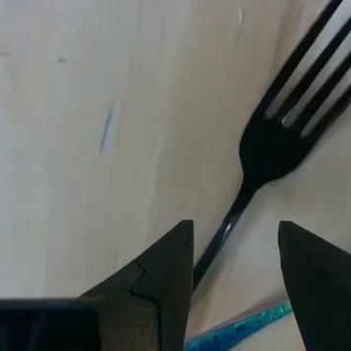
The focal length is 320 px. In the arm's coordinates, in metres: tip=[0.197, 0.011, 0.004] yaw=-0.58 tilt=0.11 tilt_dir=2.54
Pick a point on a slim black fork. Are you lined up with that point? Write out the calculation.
Slim black fork: at (303, 116)
Spot straight below the gripper: (238, 211)
Gap right in the picture ≈ 0.021 m
Gap up in the picture ≈ 0.038 m
Picture right, in the arm's axes = (cos(yaw), sin(yaw)) = (cos(-0.58), sin(-0.58)) = (0.836, -0.548)
Picture up, in the arm's axes = (-sin(yaw), cos(yaw)) = (0.548, 0.836)
Move = gap right × picture right + gap up × picture up = 0.021 × (0.836, -0.548) + 0.038 × (0.548, 0.836) = (0.038, 0.020) m
New position = tip + move = (0.197, 0.011) + (0.038, 0.020) = (0.235, 0.031) m
Distance to move = √(0.038² + 0.020²) = 0.043 m
Lined up (within 0.02 m)? 0.043 ≥ 0.02, so no
